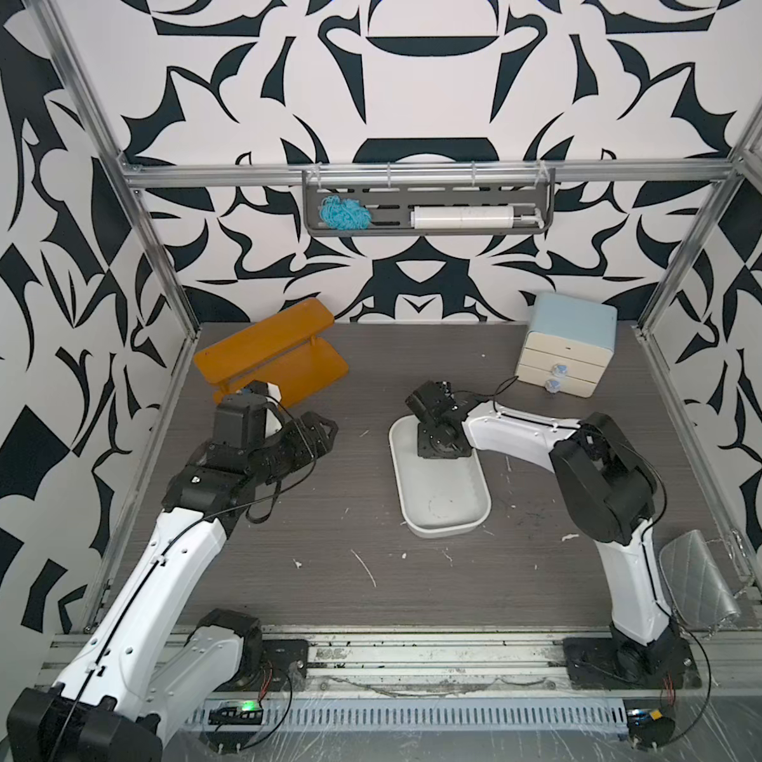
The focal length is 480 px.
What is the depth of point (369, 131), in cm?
89.1
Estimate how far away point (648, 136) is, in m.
0.913
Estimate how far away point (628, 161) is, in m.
0.953
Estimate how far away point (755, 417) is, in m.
0.903
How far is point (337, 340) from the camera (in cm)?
120.7
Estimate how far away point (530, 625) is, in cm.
79.1
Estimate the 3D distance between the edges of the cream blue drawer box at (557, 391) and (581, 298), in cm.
21.0
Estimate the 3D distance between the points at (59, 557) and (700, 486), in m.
1.165
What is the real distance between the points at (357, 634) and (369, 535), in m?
0.163
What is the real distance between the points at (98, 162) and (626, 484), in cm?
103.2
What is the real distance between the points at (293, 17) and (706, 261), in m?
0.937
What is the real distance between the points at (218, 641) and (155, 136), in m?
0.864
